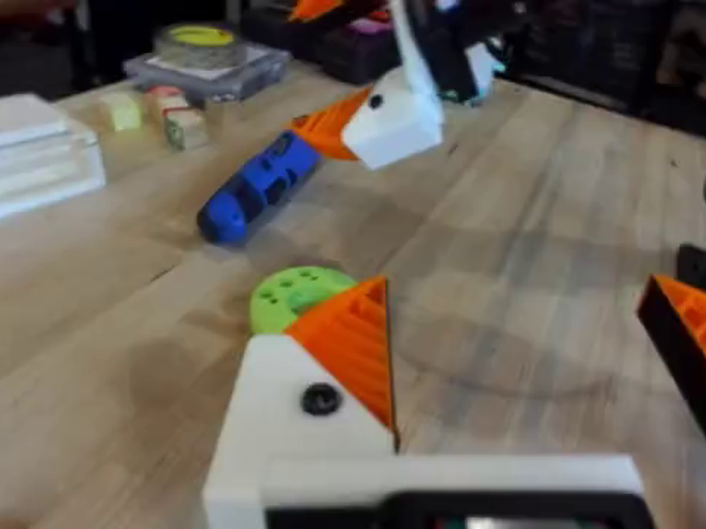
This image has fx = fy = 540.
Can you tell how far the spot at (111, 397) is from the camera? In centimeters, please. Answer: 32.8 cm
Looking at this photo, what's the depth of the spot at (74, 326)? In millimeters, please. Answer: 370 mm
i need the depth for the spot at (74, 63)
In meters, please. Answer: 2.612 m
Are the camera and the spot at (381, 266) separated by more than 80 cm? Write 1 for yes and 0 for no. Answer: 0
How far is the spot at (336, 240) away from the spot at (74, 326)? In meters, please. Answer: 0.215 m
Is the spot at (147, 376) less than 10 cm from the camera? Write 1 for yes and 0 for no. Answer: 0
